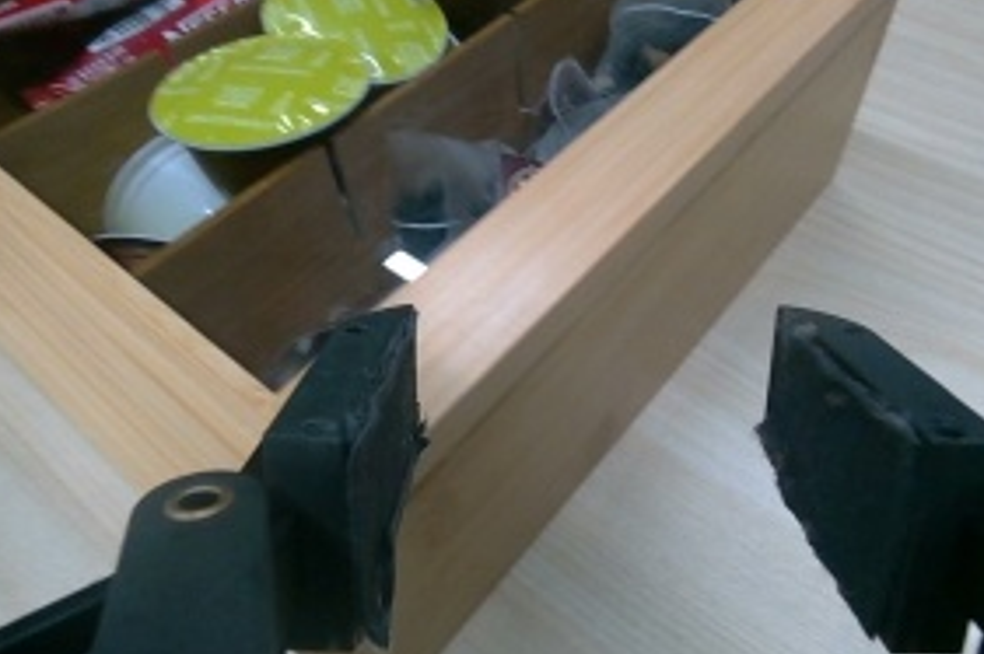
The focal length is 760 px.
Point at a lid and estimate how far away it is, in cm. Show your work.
Pixel: (267, 89)
Endpoints: (155, 92), (365, 92)
Size in the image = 365 − 155 = 210 px
True size ≈ 5.3 cm
Depth = focal length × true size ÷ size in the image = 760 × 5.3 ÷ 210 = 19.2 cm
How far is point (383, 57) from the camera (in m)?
0.215
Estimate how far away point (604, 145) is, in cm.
15.7
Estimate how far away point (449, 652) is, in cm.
17.8
